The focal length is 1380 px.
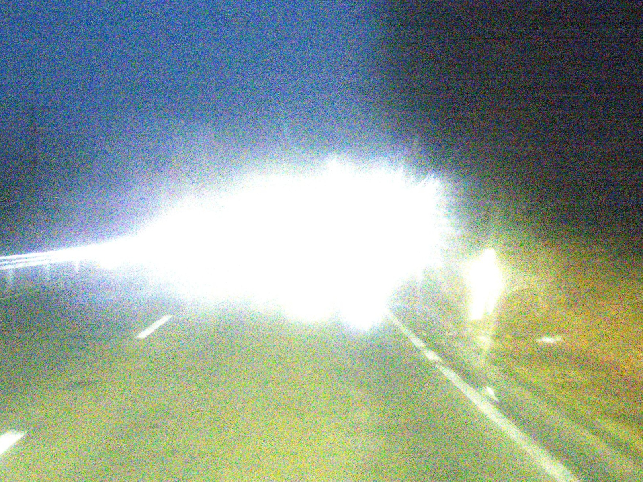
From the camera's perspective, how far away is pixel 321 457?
8.57 metres

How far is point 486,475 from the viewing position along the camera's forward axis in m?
8.02

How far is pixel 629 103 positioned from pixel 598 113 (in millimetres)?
564

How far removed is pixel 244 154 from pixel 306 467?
180 ft

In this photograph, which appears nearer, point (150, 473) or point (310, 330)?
point (150, 473)

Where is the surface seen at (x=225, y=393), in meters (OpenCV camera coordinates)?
(-0.80, 1.26, 11.45)

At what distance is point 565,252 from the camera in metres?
22.4

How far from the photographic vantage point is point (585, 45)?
23.4 m

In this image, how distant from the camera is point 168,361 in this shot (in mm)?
14214

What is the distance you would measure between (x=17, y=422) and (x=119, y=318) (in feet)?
34.7

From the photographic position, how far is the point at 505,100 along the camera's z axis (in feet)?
86.7

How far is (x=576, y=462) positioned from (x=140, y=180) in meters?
54.7

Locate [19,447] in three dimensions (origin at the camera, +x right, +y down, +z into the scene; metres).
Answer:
(-1.96, 1.33, 8.93)

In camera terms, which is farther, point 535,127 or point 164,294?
point 164,294

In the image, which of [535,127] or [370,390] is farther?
[535,127]

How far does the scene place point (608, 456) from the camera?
27.8ft

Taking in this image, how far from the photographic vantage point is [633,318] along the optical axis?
14.4 meters

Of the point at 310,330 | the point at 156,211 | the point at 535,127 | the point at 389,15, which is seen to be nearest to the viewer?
the point at 310,330

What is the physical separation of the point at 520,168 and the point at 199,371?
42.7ft

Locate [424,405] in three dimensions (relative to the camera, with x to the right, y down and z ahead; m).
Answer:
(0.81, 1.29, 10.90)

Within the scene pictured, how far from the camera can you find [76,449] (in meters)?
8.78

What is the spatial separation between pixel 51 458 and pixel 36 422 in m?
1.33

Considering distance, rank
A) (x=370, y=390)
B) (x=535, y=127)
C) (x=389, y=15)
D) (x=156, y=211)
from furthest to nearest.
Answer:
(x=156, y=211) → (x=389, y=15) → (x=535, y=127) → (x=370, y=390)
